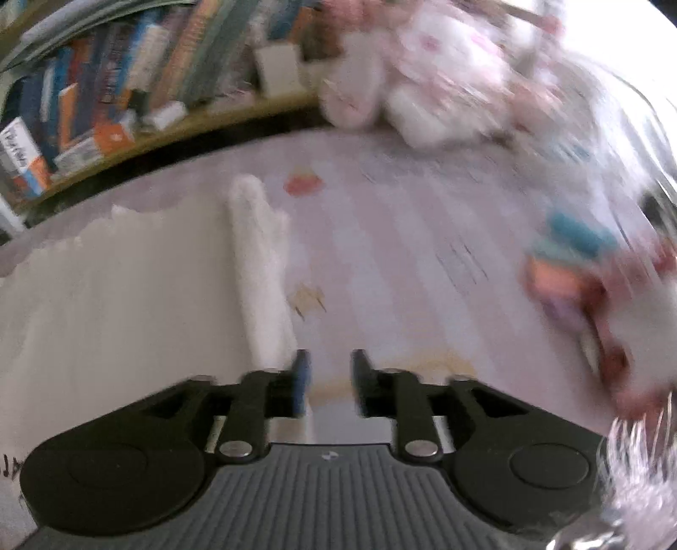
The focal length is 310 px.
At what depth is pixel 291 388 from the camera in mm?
90

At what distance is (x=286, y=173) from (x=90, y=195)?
363 millimetres

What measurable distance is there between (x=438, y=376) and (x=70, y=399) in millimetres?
303

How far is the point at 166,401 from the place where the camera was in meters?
0.072

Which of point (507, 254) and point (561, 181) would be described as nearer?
point (507, 254)

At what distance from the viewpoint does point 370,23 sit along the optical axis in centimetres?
29.8

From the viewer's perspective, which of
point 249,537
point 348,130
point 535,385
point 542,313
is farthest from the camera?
point 348,130

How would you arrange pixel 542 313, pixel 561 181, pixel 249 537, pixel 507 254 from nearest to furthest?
pixel 249 537 → pixel 542 313 → pixel 507 254 → pixel 561 181

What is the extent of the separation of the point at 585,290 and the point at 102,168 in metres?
0.598

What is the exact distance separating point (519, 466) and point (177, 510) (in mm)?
61

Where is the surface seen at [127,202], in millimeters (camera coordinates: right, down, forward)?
(-260, -103, 345)

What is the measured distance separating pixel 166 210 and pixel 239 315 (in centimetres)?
16.8

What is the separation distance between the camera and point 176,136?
368mm

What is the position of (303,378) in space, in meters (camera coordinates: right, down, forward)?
(-0.008, 0.031, 0.097)

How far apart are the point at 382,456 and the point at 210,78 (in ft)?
1.594

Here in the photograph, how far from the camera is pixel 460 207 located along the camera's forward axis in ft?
0.885

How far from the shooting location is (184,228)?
0.290 meters

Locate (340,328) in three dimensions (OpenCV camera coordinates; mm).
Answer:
(9, 33, 217)

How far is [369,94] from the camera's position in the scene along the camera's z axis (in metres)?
0.305

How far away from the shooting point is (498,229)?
0.824 feet

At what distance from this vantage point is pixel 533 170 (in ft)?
0.898

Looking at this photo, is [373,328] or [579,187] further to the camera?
[579,187]

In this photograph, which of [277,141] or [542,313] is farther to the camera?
[277,141]
